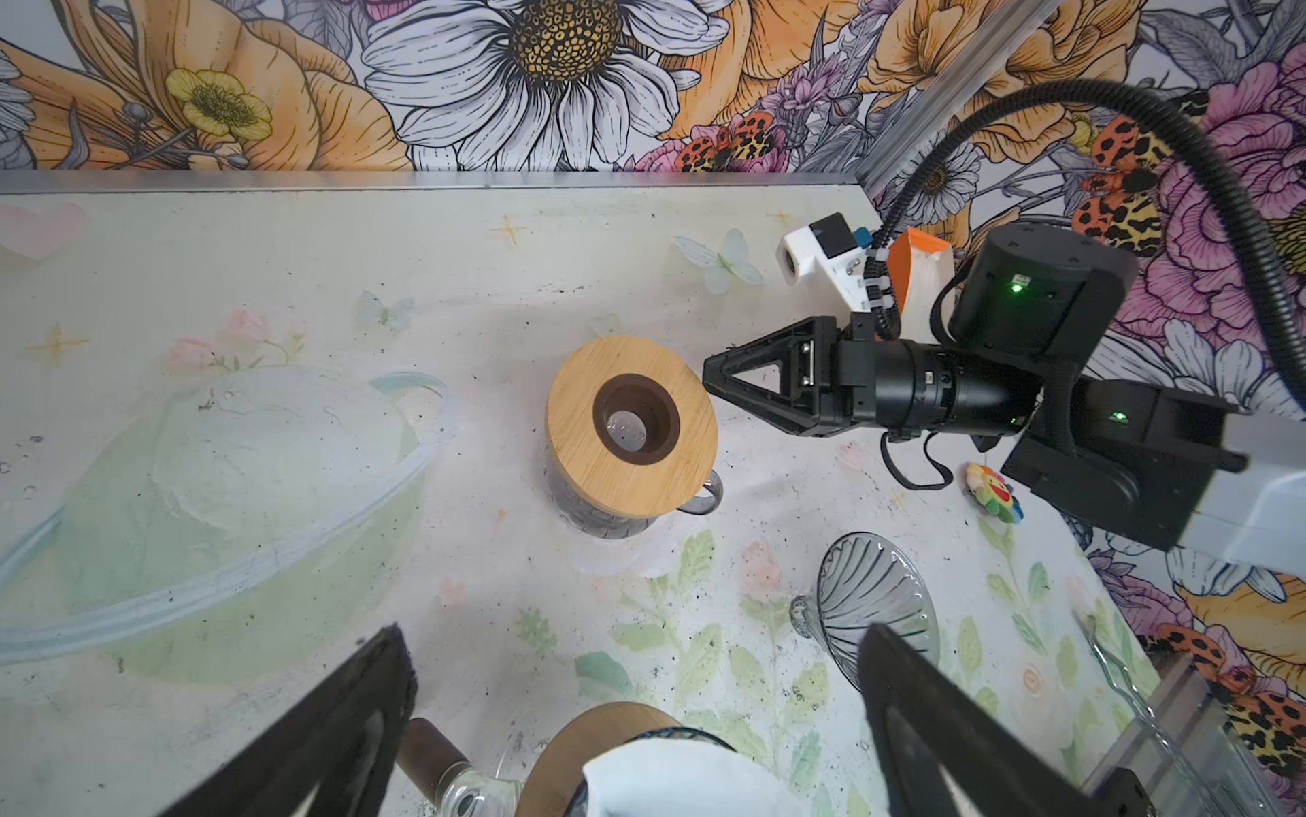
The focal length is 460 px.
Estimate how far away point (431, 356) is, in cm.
38.9
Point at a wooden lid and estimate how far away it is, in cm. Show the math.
Position in the image: (623, 376)
Edges: (596, 340), (666, 512)
Apparent span = √((666 − 596)² + (512 − 340)²) = 186 px
Actual span ≈ 11.8 cm
Distance from the camera = focal length × actual span ÷ apparent span = 460 × 11.8 ÷ 186 = 29.2 cm
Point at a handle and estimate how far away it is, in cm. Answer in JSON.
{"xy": [709, 506], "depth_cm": 41.1}
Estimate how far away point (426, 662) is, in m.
0.304
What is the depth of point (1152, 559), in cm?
57.1
